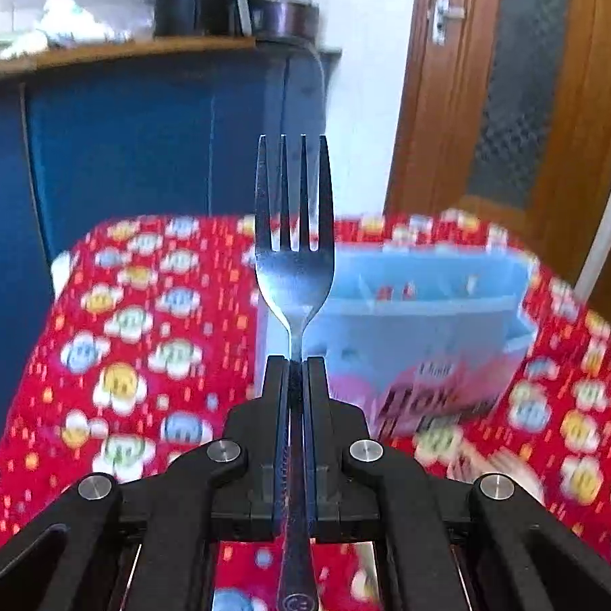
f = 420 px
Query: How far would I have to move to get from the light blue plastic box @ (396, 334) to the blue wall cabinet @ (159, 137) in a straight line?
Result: My estimate is 69.2 cm.
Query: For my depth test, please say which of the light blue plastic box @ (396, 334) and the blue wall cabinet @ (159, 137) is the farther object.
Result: My answer is the blue wall cabinet.
